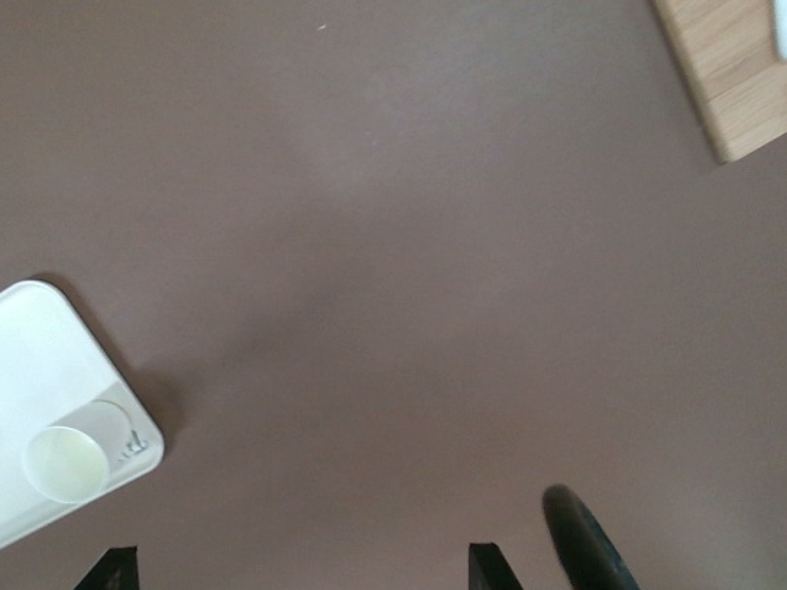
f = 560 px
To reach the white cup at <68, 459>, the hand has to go left.
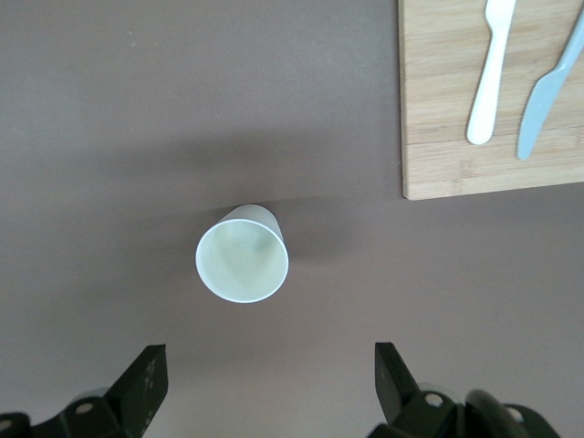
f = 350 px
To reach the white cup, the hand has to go left.
